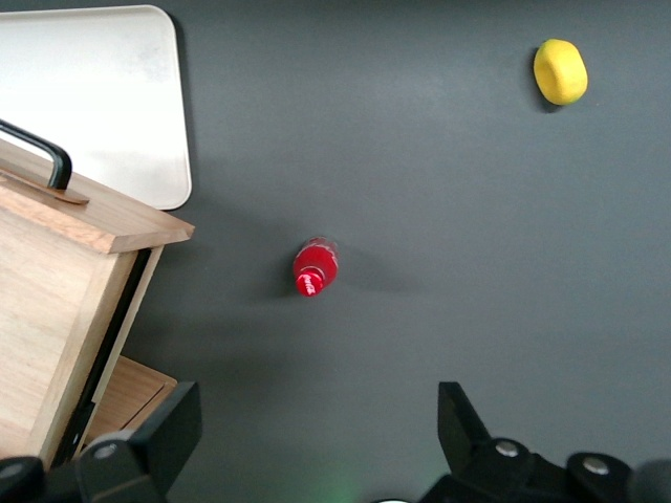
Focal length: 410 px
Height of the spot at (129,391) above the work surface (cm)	7
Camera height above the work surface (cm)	59
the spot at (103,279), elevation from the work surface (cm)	30
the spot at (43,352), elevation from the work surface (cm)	23
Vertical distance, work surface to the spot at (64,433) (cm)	29
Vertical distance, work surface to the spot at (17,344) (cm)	23
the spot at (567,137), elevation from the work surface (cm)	0
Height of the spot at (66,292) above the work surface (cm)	23
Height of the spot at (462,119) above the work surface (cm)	0
